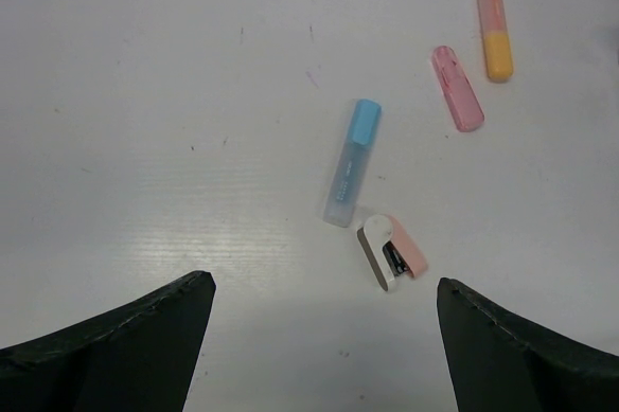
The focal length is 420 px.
fingertip-to-pink-and-white small stapler distance:
209 millimeters.
approach-axis distance from the gripper tips to the orange highlighter at (498,72):
292 millimeters.
the orange highlighter at (498,72) lateral side vs the fingertips:
Right.
measured fingertip distance to the blue highlighter at (350,175):
228 millimeters.
